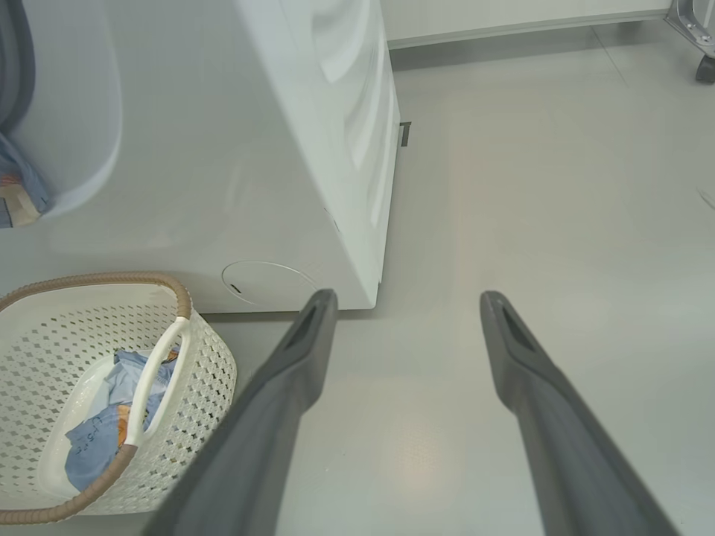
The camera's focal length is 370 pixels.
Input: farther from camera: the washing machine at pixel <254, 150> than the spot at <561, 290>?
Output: no
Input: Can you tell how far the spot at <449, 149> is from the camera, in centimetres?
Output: 63.7 centimetres
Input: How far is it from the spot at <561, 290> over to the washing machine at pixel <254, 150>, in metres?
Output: 0.376 metres
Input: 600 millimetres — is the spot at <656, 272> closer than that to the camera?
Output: yes
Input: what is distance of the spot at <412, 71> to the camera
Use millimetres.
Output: 837 millimetres
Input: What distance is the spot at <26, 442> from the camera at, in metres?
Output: 0.441 metres
